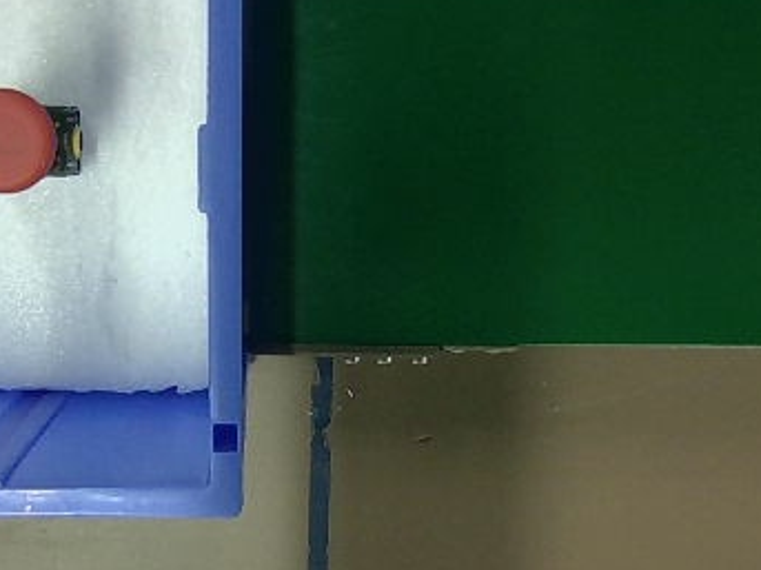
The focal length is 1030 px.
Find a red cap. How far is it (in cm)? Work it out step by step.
Position in the image: (1, 136)
Opposite edges: (3, 89), (3, 191)
Size in the image = 191 - 89 = 102 px
Actual size ≈ 3.7 cm
Depth = focal length * actual size / size in the image = 1030 * 3.7 / 102 = 37.4 cm
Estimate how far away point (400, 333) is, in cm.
42.4
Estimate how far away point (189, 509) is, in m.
0.37
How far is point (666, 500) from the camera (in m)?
0.51
